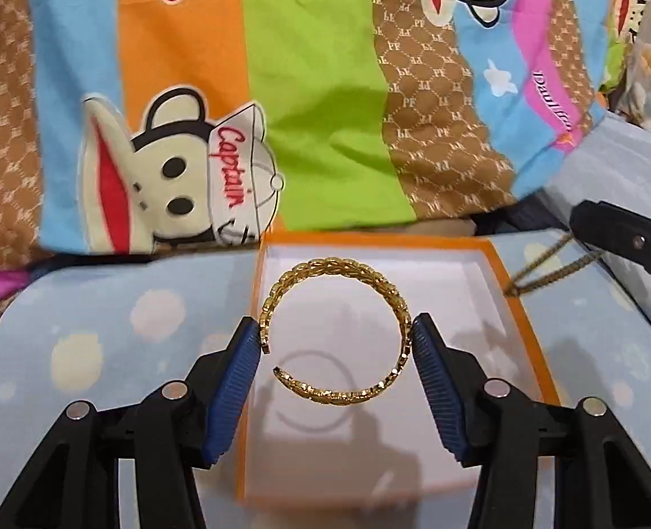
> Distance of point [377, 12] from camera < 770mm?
Yes.
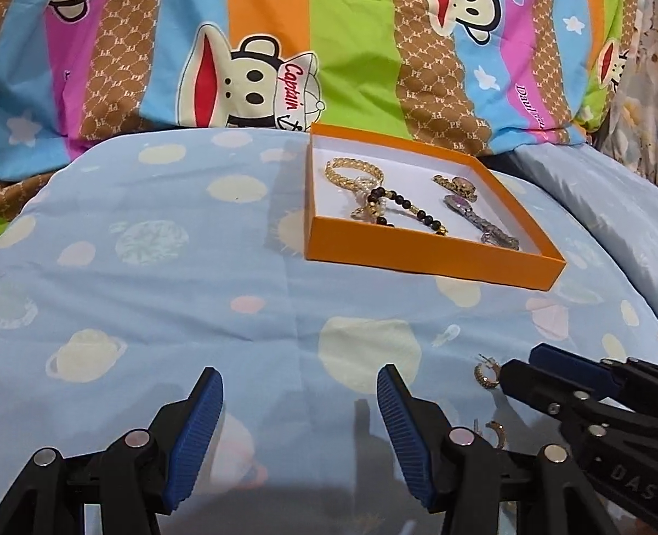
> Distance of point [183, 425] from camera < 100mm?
Yes.
